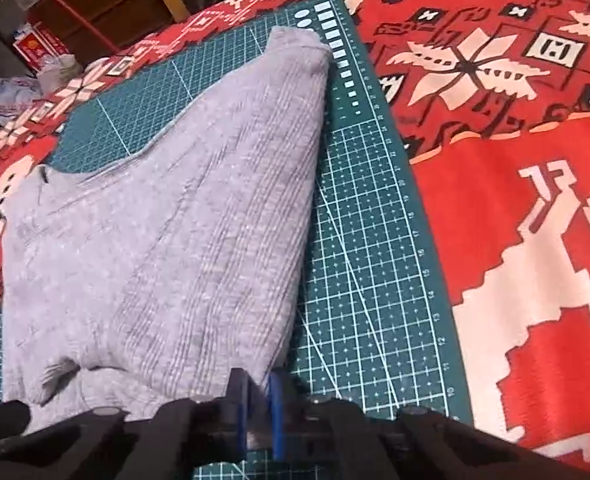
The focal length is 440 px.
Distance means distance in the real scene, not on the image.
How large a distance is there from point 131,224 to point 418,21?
241 millimetres

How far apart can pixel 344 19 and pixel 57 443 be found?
335 millimetres

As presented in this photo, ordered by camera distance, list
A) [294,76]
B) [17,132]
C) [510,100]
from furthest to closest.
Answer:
[17,132] > [294,76] > [510,100]

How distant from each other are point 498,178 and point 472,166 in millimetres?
14

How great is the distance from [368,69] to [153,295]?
19.2 cm

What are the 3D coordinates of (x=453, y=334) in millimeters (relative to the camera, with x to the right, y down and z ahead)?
(61, 35, 158)

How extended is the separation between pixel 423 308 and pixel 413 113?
0.380 feet

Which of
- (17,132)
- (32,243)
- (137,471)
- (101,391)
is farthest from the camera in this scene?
(17,132)

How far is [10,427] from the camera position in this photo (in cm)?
18.2

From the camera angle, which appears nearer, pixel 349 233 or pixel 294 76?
pixel 349 233

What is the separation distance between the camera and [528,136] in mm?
195

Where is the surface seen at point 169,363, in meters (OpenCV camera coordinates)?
(-0.051, 0.050, 0.169)

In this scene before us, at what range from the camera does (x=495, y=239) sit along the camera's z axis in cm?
17.3

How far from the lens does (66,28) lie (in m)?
1.520

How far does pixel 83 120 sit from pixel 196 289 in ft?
0.991

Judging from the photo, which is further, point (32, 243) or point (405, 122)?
point (32, 243)

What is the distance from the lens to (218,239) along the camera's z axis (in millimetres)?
191

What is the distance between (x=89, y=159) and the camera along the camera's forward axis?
1.110ft

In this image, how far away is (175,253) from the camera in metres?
0.195

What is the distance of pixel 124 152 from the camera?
12.68 inches

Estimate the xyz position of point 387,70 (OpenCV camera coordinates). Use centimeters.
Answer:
(6.0, -10.7, 25.9)

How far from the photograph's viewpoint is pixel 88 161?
1.108 feet

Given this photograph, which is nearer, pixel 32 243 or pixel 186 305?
pixel 186 305
